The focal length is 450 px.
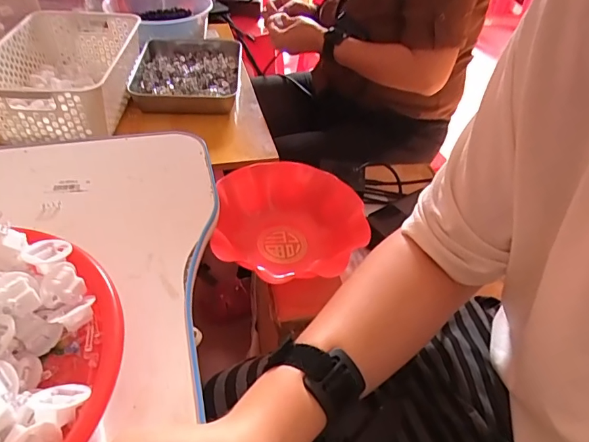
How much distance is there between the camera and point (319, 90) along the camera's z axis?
3.476 ft

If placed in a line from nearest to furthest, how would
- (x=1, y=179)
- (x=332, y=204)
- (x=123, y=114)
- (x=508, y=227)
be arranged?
1. (x=508, y=227)
2. (x=1, y=179)
3. (x=332, y=204)
4. (x=123, y=114)

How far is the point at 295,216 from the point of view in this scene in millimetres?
702

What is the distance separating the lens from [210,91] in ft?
2.916

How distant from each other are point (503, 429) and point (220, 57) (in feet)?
2.901

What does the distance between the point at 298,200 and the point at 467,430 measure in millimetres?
423

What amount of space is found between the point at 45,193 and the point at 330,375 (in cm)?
33.3

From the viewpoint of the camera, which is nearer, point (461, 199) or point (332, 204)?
point (461, 199)

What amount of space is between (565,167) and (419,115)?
75.0 centimetres

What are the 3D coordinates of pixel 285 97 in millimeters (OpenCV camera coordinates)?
(-23, -303, 1104)

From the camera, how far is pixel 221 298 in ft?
3.644

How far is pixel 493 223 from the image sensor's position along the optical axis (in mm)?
307

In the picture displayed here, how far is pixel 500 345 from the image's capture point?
38.9 cm

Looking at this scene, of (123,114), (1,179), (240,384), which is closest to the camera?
(240,384)

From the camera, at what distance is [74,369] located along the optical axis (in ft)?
0.965

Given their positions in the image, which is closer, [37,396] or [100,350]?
[37,396]

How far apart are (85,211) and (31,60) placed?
0.572 m

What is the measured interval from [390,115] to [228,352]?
0.671m

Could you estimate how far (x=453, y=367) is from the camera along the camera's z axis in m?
0.387

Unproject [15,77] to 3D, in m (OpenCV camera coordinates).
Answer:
(-0.506, -0.259, 0.803)

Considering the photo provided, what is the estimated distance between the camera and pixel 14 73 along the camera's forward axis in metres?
0.801

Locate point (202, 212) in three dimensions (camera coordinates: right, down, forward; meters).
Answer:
(-0.111, -0.010, 0.534)
